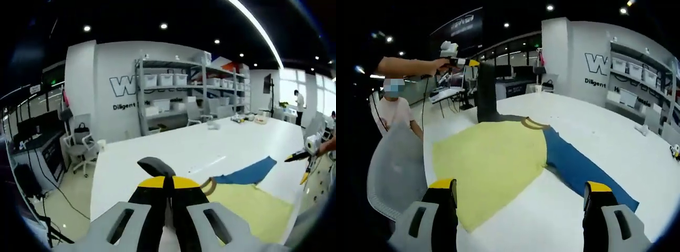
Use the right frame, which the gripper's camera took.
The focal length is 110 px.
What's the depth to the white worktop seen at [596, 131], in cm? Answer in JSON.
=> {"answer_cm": 42.3}
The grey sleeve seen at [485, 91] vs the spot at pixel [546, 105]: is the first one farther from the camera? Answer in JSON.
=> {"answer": false}
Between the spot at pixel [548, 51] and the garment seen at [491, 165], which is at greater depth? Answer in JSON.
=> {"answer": "spot at pixel [548, 51]"}
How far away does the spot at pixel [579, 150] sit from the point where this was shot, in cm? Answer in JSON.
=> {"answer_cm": 32.7}
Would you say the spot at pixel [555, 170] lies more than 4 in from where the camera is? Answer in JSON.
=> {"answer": true}
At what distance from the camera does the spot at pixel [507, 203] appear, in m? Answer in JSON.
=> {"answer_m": 0.188}
